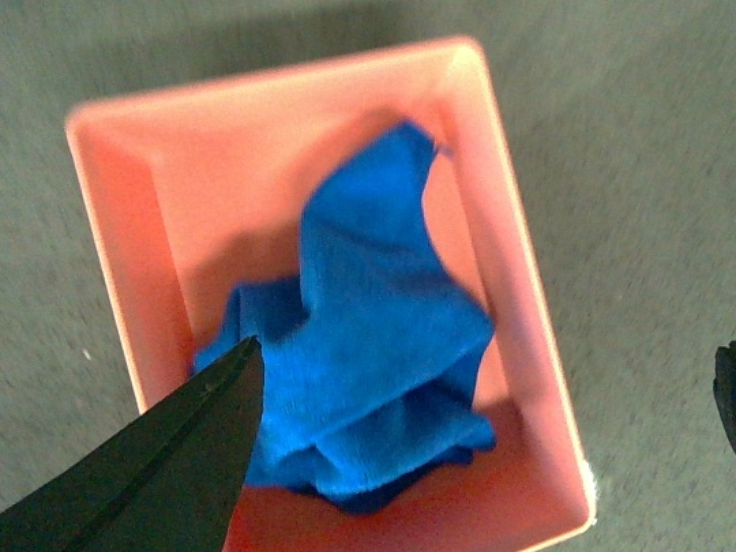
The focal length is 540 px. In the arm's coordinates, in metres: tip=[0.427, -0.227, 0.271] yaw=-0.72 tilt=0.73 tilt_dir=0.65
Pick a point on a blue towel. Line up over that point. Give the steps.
Blue towel: pixel (365, 352)
Going straight down, the gripper lands at: (382, 343)
Offset right in the image ~ -0.009 m
Offset up in the image ~ -0.005 m
Image right, in the arm's axes = (cos(yaw), sin(yaw)) = (cos(-0.72), sin(-0.72)) = (0.752, -0.659)
Image up, in the arm's axes = (-sin(yaw), cos(yaw)) = (0.659, 0.752)
Move = offset right * image right + offset up * image up = -0.009 * (0.752, -0.659) + (-0.005) * (0.659, 0.752) = (-0.010, 0.002) m
Target = tip + move = (0.427, -0.227) + (-0.010, 0.002) = (0.417, -0.225) m
Length of the move = sqrt((-0.010)**2 + 0.002**2) = 0.010 m
Lined up already (within 0.02 m)? 0.010 < 0.02, so yes
